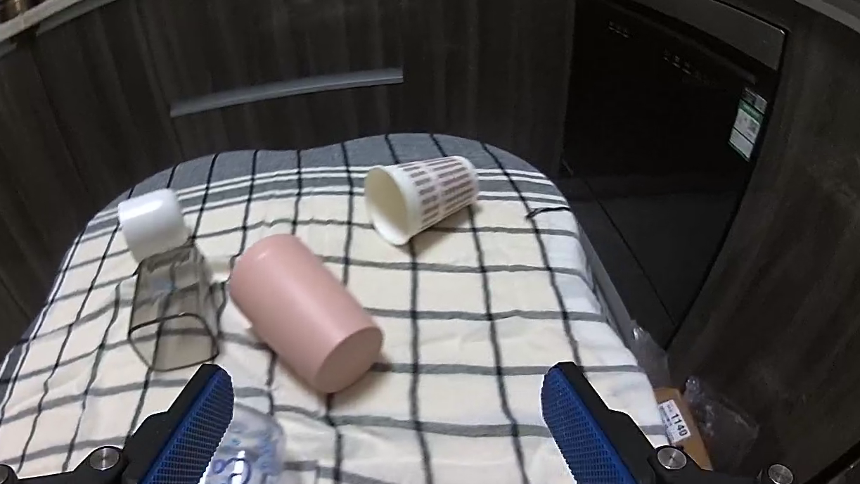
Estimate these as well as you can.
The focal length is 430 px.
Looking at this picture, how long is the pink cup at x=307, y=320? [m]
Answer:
0.12 m.
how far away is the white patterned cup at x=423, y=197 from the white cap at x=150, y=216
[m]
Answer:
0.27 m.
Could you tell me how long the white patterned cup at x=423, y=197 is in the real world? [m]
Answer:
0.11 m.
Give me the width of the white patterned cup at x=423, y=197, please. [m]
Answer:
0.06 m.
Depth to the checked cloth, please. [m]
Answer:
0.24 m.
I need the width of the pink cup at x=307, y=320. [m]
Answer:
0.07 m.
